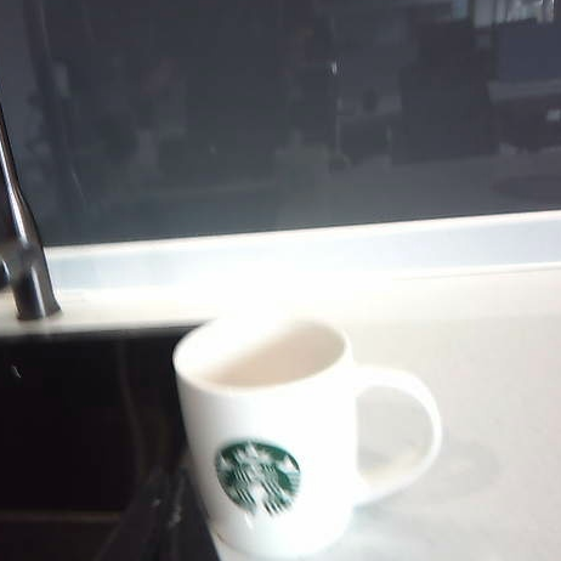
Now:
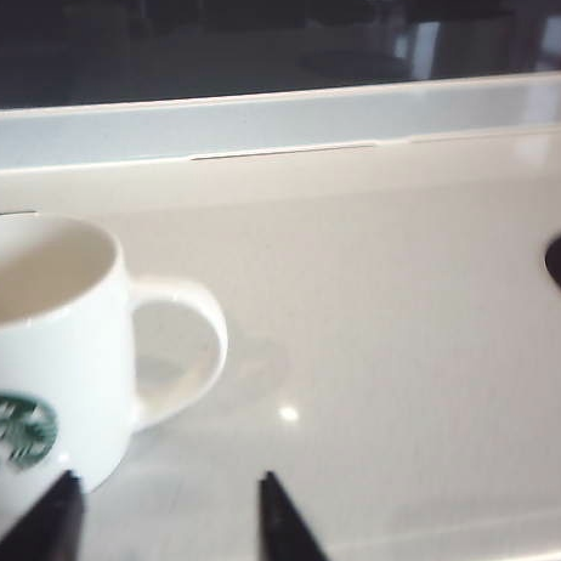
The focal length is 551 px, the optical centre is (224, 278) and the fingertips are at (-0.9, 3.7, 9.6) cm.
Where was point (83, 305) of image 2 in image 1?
[321, 381]
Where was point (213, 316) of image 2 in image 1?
[429, 408]
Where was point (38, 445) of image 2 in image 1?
[287, 494]
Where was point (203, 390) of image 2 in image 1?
[413, 479]
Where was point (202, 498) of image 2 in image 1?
out of view
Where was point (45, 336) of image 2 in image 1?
[294, 401]
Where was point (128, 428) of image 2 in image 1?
[351, 499]
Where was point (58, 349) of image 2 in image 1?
[306, 412]
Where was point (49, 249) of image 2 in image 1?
[292, 340]
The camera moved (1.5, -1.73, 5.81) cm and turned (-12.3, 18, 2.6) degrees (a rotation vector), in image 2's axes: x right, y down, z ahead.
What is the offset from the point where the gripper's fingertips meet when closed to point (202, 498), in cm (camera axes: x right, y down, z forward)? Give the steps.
Match in image 1: out of view, so can't triangulate
Estimated depth ~ 21.8 cm
Right of the camera = (x - centre x) * depth / focal length = (202 - 224) * 21.8 / 551 = -0.9 cm
Down from the camera = (y - centre y) * depth / focal length = (498 - 278) * 21.8 / 551 = 8.7 cm
From the fingertips = (right, down, depth) - fingertips = (-0.9, 8.7, 21.8) - (-0.9, 3.7, 9.6) = (0.0, 5.0, 12.2) cm
Would closing now pinch that exact spot? no
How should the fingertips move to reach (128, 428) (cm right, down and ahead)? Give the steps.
Match in image 1: (351, 499)
Lens distortion: small
Corrected for the turn = (351, 499) rotated by (12.3, -18, -2.6) degrees = (179, 365)
Shift in y = 365 - 428 = -63 px
Pixels from centre = 365 - 278 = 87 px
Depth = (focal length * move down - pixels from centre * move ahead) / shift = (551 * (-1.73) - 87 * 5.81) / (-63) = (-953.23 - 505.47) / (-63) = -1458.7 / (-63) = 23.2 cm
Right of the camera = (x - centre x) * depth / focal length = (128 - 224) * 23.2 / 551 = -4.0 cm
Down from the camera = (y - centre y) * depth / focal length = (428 - 278) * 23.2 / 551 = 6.3 cm
From the fingertips = (right, down, depth) - fingertips = (-4.0, 6.3, 23.2) - (-0.9, 3.7, 9.6) = (-3.1, 2.6, 13.6) cm
Would closing now pinch that exact spot? no
